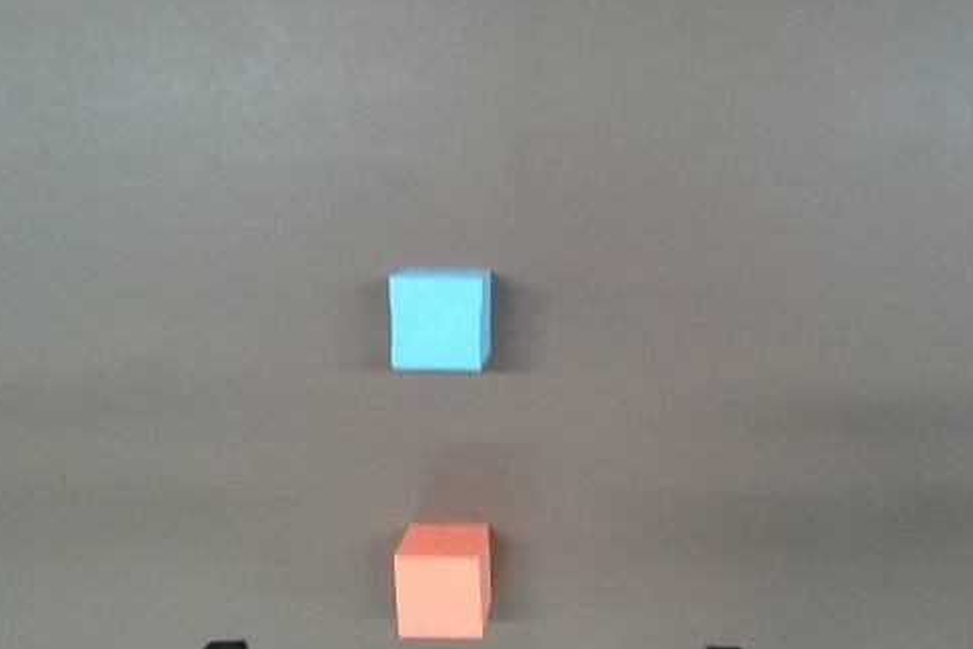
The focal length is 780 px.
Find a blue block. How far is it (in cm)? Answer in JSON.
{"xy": [439, 307], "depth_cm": 49.3}
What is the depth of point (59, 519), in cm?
60.7
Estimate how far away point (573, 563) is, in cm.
59.9
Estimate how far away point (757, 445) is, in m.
0.571
